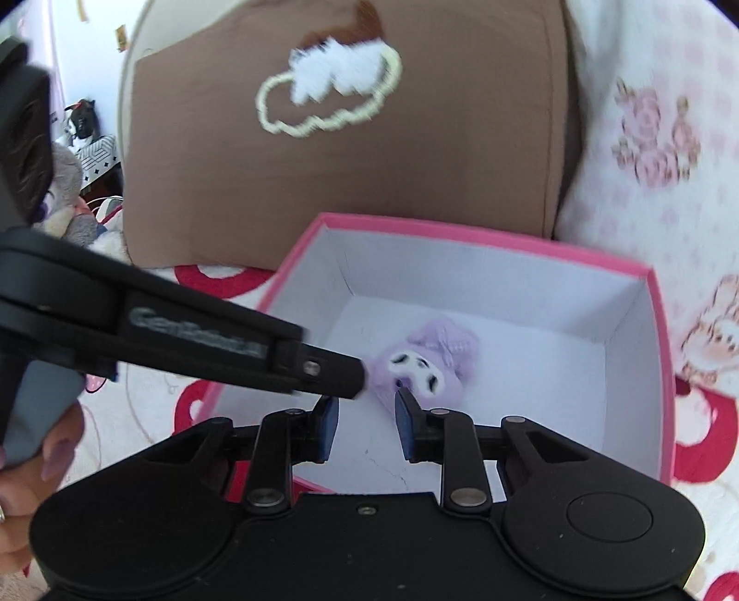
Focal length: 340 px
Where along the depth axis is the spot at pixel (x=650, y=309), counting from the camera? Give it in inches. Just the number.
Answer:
7.2
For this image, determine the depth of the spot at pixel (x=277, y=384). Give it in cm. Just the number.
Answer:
8.7
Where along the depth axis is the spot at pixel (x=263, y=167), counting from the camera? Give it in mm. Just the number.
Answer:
265
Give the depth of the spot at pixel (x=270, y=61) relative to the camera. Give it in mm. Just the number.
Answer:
224
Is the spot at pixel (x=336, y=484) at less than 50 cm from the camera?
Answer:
Yes.
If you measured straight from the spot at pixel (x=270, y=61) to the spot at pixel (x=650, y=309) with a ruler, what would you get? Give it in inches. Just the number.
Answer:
14.0
